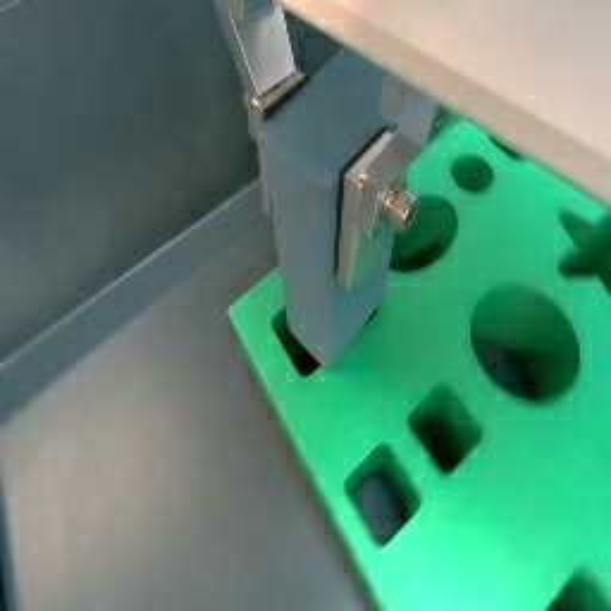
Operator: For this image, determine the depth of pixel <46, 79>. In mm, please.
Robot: 217 mm
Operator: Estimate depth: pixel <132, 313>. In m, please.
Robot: 0.284 m
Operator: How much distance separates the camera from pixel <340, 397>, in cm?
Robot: 19.1 cm
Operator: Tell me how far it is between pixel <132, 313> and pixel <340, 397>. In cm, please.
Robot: 17.8 cm
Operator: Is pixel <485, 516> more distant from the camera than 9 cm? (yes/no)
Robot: yes
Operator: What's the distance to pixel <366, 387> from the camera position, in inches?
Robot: 7.5 in
